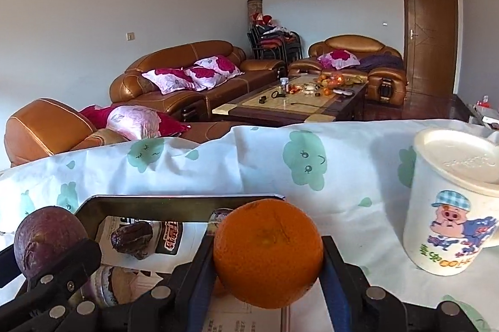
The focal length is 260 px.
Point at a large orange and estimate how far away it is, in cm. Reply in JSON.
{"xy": [268, 251], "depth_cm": 9.4}
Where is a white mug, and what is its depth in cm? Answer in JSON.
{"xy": [467, 182], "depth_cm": 12.3}
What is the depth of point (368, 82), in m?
2.841
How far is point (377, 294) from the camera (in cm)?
7.1
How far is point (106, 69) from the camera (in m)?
2.145
